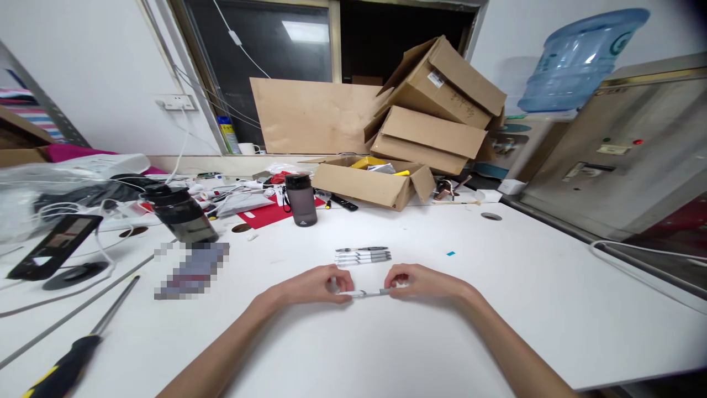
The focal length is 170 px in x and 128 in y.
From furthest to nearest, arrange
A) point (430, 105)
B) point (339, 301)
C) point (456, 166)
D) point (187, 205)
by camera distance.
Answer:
point (456, 166) → point (430, 105) → point (187, 205) → point (339, 301)

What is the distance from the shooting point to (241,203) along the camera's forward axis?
642 mm

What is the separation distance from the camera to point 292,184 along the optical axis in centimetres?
47.7

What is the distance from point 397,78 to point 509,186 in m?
0.84

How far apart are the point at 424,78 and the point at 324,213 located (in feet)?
2.59

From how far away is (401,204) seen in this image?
0.67 meters

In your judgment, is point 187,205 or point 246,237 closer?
point 187,205

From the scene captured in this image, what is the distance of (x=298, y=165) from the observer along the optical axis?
1046 millimetres

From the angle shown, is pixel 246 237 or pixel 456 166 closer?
pixel 246 237

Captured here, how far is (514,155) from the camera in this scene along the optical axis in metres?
0.90

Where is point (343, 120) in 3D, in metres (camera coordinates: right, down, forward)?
(-0.108, -0.625, 1.075)

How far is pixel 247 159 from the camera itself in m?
1.11

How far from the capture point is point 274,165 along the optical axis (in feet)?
3.26

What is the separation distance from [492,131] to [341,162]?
89.3 cm

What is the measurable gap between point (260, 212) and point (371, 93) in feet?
3.39

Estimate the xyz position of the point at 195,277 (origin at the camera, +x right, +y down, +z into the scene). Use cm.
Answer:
(-38.0, 24.4, 39.6)

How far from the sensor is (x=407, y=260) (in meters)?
0.44

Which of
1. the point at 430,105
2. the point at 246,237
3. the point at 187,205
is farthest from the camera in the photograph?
the point at 430,105

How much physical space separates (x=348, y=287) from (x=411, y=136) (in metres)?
0.78

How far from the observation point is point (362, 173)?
67.0 cm

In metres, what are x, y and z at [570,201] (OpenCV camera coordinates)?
(0.728, 0.023, 0.599)

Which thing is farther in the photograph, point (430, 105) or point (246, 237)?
point (430, 105)

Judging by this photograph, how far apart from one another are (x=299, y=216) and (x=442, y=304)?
1.508ft
